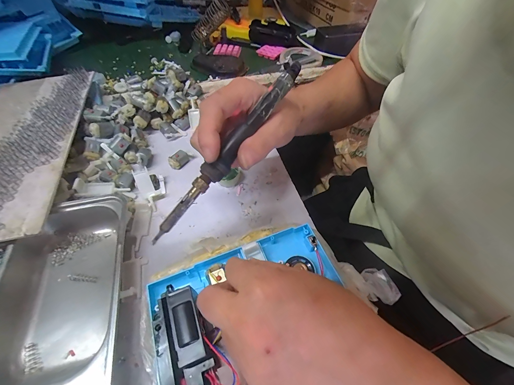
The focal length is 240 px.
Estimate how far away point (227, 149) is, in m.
0.19
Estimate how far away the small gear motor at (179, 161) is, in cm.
34.8
